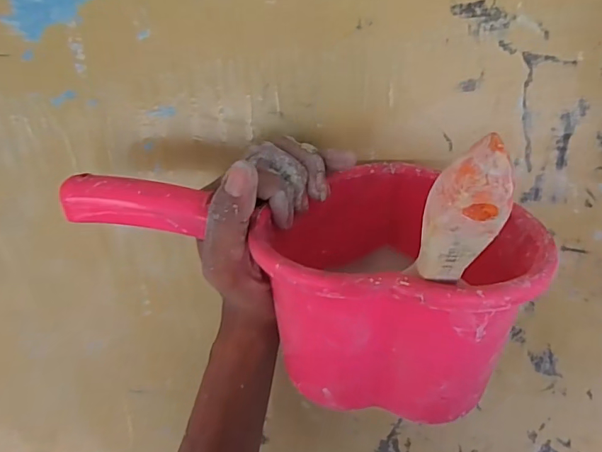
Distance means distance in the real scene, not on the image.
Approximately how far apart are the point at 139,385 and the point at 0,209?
0.633 ft

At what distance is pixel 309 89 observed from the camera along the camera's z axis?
1.013ft

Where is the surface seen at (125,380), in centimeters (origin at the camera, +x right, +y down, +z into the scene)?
(-16.3, 14.3, 41.1)

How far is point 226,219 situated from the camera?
0.240 m

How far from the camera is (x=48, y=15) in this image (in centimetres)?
29.4

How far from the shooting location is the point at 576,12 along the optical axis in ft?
0.921

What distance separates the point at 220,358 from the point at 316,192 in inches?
5.21

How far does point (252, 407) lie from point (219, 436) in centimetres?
3.2

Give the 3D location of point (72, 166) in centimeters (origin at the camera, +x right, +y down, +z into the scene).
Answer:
(-17.4, -4.5, 33.8)

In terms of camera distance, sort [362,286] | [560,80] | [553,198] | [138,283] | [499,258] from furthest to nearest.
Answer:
[138,283]
[553,198]
[560,80]
[499,258]
[362,286]

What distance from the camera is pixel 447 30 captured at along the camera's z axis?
0.945 feet

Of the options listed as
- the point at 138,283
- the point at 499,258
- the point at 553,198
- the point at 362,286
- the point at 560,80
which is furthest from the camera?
the point at 138,283

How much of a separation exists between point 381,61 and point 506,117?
0.095 m

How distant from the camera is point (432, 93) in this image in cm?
30.5

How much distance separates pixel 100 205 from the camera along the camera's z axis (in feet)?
0.878

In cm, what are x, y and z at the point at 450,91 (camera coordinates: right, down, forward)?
(10.2, -9.2, 30.4)

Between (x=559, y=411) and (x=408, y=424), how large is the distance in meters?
0.136

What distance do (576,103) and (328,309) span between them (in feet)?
0.747

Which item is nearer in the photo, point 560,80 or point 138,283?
point 560,80

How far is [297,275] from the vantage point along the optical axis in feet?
0.704

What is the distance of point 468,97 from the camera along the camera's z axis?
0.998 feet

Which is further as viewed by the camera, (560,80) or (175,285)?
(175,285)

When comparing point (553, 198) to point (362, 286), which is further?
point (553, 198)
